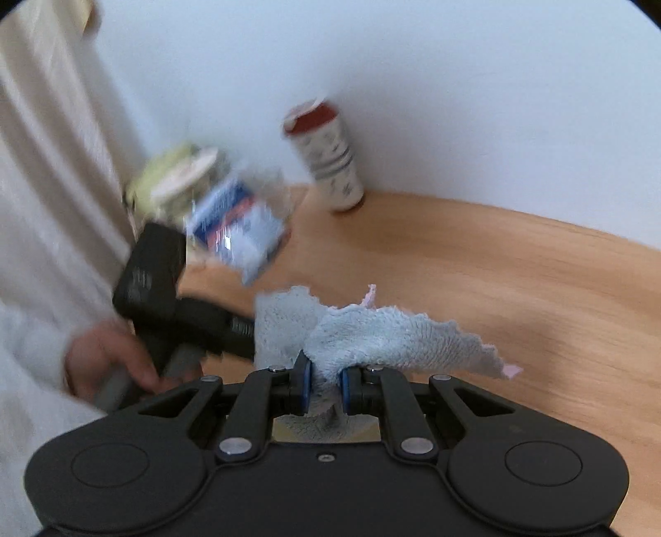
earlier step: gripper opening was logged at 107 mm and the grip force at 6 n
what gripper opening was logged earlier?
107 mm

Along the viewing direction, how far away is the blurred packet at (235, 222) in millimeters?
about 458 millimeters

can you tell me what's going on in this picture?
a black gripper is holding a pale, fuzzy cloth above a wooden surface, with a person's hand on another black device at the left and a cup and some packets in the background.

Distance between the patterned cup at (330, 162) and the blurred packet at (235, 222) please
Report lengths in millimeters.
about 175 millimeters

depth of the patterned cup at (330, 162)
Report lengths in millimeters.
about 446 millimeters

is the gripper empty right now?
no, it's holding a cloth

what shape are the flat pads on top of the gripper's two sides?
round, like discs

